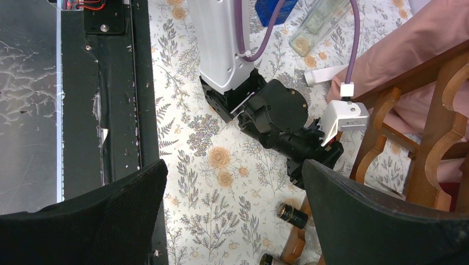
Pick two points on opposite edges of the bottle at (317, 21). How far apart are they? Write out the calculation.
Real size ~ 7.0 cm
Opposite edges: (307, 13), (330, 32)
Size in pixels = sqrt((330 - 307)**2 + (32 - 13)**2) = 30 px
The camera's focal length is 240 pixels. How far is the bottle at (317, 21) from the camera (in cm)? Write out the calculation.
Distance = focal length * real size / size in pixels = 240 * 7.0 / 30 = 56.0 cm
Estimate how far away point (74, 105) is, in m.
0.416
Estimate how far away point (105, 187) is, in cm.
9.6
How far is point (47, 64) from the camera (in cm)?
42.0
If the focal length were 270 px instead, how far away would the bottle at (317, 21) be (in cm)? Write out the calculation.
Distance = focal length * real size / size in pixels = 270 * 7.0 / 30 = 63.0 cm
